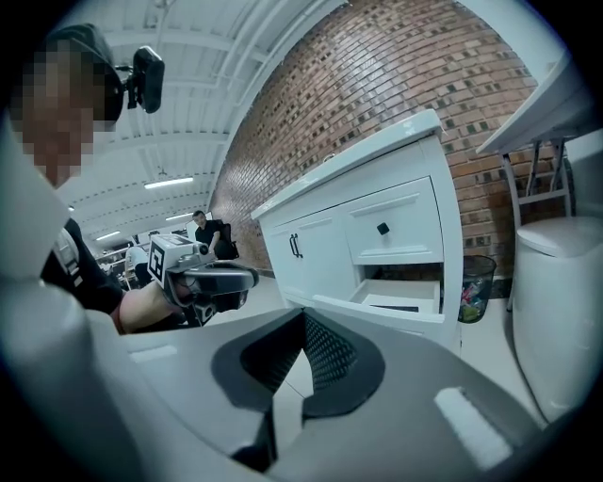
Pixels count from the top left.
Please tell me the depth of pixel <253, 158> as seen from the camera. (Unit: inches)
roughly 69.7 inches
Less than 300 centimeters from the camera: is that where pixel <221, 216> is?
nope
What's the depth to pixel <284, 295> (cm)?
roughly 97.4 centimeters
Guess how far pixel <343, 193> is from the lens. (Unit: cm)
roughly 45.9 centimeters
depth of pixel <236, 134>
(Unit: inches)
roughly 81.5 inches
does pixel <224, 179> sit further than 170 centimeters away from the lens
yep
